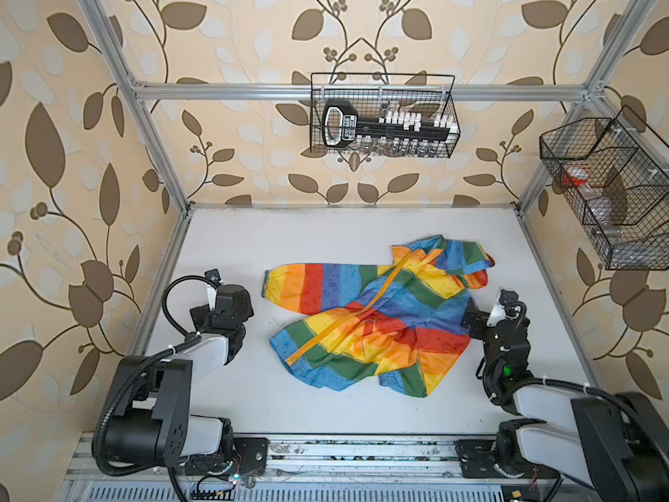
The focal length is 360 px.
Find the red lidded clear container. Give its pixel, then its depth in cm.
(574, 176), 81.9 cm
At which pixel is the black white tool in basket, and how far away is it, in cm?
(342, 126), 84.9 cm
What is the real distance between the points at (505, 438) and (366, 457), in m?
0.284
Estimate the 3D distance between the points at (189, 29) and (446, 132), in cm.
65.1
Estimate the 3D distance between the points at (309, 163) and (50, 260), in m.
0.703
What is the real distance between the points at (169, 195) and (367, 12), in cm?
82.2
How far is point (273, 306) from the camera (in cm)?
98.5
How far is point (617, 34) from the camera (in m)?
0.819
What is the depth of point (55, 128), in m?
0.708
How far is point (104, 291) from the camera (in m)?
0.861
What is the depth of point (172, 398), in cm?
44.6
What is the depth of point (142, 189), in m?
1.038
